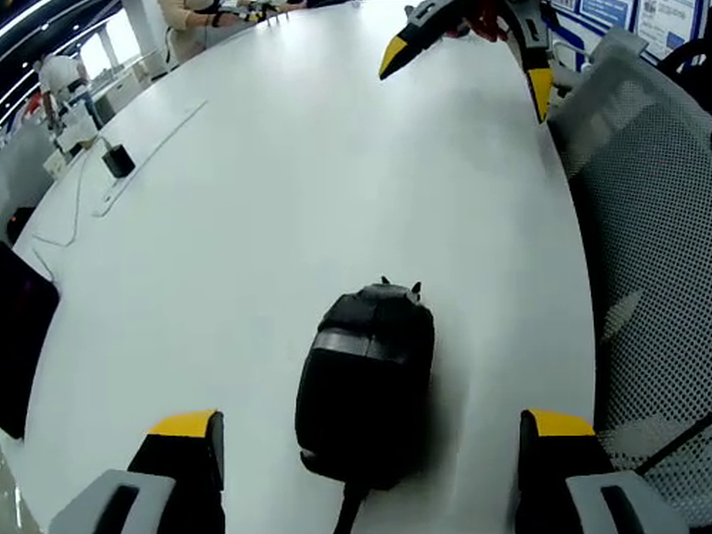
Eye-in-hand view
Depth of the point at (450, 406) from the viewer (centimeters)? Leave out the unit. 15.3
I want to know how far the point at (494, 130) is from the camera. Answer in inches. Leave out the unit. 11.5
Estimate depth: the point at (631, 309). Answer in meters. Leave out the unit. 0.155
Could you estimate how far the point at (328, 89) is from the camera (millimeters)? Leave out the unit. 400
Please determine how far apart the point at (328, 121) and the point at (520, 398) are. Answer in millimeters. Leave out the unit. 345
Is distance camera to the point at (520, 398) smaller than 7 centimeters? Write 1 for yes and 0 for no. 0
